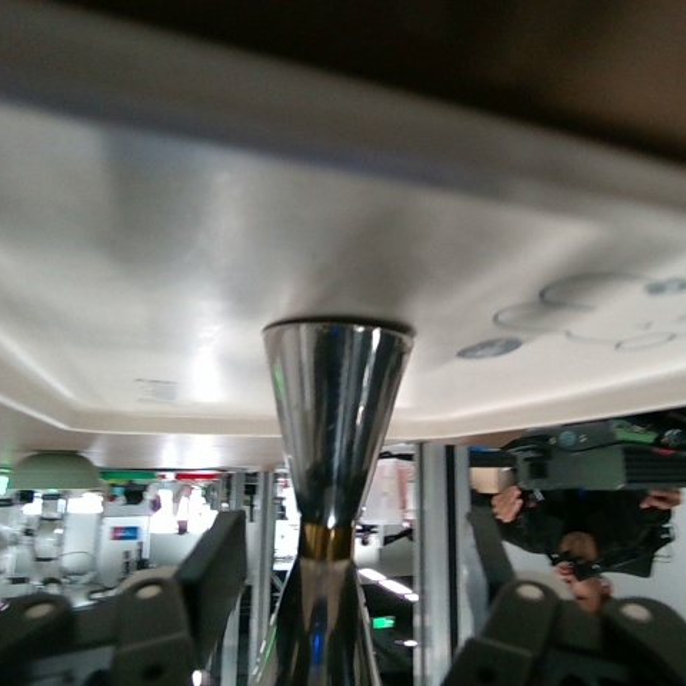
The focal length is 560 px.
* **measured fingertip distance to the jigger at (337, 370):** 6.2 cm
